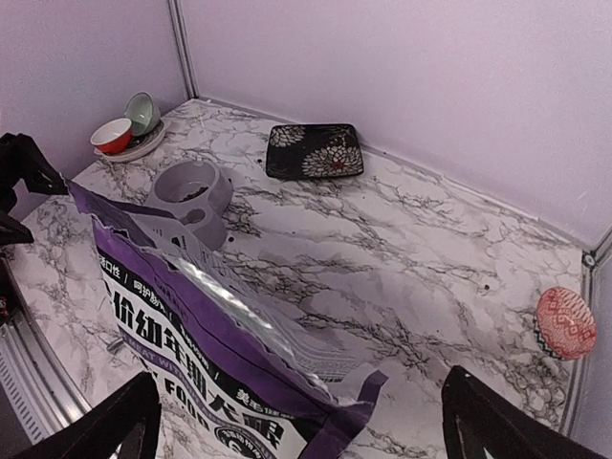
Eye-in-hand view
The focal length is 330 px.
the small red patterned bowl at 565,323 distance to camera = 36.9cm
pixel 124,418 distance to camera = 6.4cm
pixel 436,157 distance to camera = 64.8cm
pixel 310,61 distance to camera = 68.2cm
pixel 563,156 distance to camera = 46.2cm
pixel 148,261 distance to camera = 18.8cm
